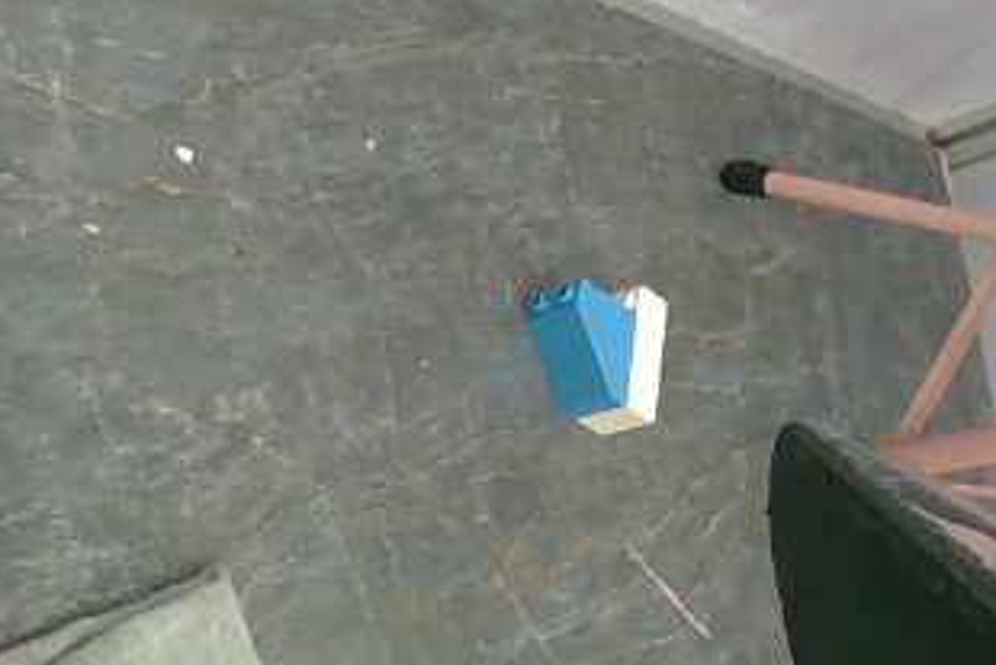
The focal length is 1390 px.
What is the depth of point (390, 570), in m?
0.544
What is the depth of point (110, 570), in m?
0.465
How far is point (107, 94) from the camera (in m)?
0.517
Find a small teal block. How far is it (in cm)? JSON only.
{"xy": [583, 326], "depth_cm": 61.8}
